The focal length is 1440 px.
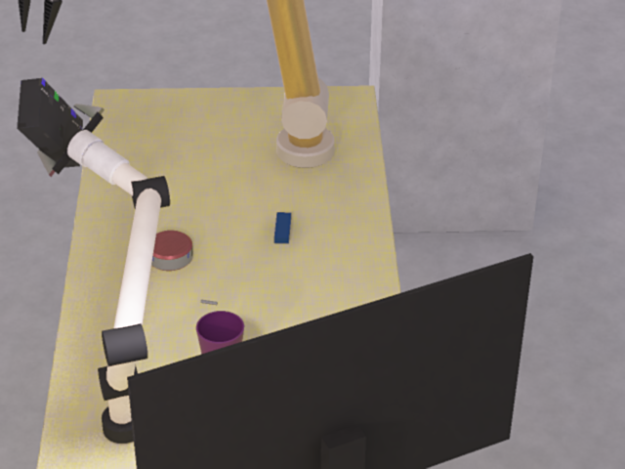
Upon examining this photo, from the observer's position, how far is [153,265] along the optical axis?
2.64 meters

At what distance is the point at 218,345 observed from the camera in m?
2.34

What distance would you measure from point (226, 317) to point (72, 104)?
2.42m

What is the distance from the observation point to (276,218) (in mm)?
2744

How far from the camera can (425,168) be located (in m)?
4.01

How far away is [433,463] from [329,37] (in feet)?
10.16

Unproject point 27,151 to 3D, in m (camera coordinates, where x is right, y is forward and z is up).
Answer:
(-0.882, 4.457, 0.256)

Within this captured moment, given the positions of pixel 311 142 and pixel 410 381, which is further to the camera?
pixel 311 142

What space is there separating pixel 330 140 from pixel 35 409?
1.17m

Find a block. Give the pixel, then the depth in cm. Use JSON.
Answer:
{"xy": [282, 228], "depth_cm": 272.0}

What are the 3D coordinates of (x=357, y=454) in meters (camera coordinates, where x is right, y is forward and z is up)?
(0.062, 1.952, -0.299)

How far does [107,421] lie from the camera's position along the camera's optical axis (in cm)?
229.4

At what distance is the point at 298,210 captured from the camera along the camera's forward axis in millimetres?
2787

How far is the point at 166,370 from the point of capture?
1740mm

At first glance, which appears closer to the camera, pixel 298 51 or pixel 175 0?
pixel 298 51

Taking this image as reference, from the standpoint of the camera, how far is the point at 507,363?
2.02m

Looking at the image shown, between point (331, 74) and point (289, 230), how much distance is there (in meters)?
2.17

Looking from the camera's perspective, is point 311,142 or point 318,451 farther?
point 311,142
